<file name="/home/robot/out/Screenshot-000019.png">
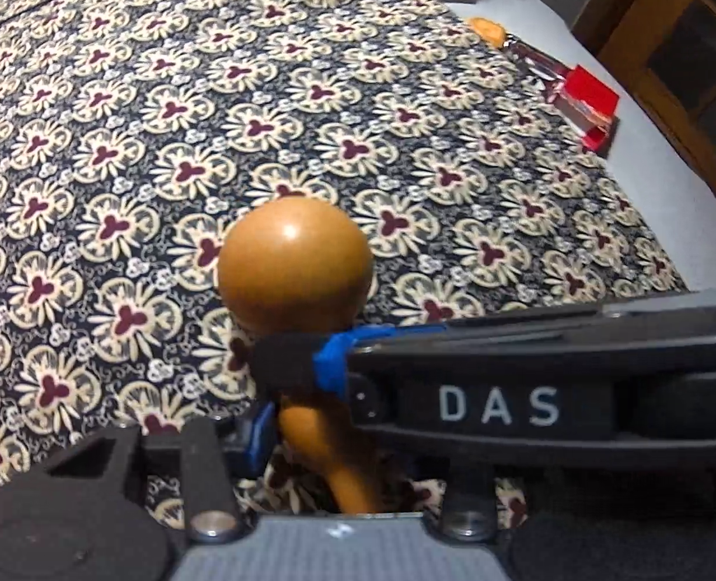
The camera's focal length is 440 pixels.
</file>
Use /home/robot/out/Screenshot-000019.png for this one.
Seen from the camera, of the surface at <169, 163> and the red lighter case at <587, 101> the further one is the red lighter case at <587, 101>.
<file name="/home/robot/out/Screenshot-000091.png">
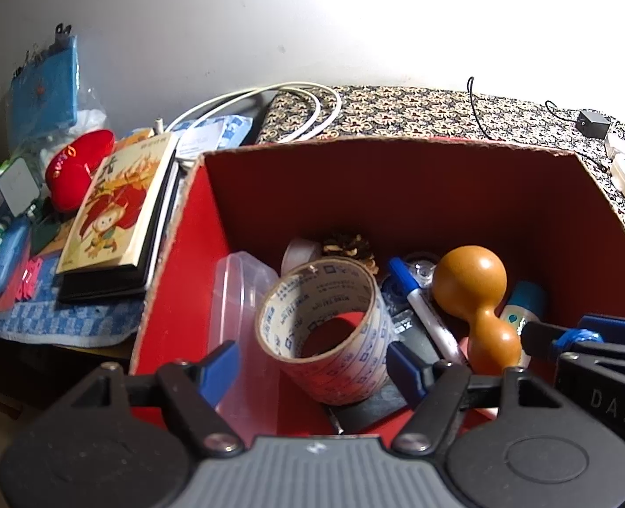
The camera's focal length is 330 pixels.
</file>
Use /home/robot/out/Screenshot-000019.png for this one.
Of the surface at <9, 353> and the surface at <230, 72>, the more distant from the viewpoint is the surface at <230, 72>.
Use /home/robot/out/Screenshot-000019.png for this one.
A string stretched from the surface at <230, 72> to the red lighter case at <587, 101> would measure 18 inches.
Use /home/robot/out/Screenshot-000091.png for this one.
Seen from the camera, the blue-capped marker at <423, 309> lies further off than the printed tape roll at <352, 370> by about 2 inches.
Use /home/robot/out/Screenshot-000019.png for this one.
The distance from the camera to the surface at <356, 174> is 9 inches.
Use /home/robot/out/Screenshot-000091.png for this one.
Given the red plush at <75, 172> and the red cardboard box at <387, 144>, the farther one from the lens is the red plush.
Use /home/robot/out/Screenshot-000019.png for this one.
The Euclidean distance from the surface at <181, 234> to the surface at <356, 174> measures 4 inches.
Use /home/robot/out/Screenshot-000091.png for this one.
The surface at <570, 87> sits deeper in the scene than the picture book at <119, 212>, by 4 inches.
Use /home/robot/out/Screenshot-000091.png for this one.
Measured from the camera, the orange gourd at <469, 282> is 8 inches away.
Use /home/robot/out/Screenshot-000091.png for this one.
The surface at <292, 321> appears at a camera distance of 9 inches.
